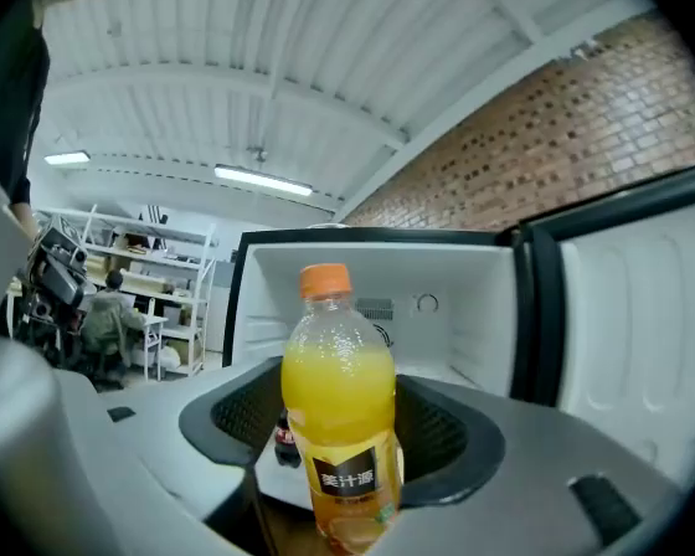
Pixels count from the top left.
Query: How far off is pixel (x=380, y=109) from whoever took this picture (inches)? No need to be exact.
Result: It's 55 inches away.
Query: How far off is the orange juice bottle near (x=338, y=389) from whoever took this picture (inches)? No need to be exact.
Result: It's 3 inches away.
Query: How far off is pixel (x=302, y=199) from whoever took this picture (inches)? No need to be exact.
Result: It's 113 inches away.
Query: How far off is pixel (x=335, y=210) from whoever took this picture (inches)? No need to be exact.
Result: It's 120 inches away.
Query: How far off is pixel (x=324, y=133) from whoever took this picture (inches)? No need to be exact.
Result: It's 67 inches away.
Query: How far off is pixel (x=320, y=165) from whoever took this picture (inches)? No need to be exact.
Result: It's 88 inches away.
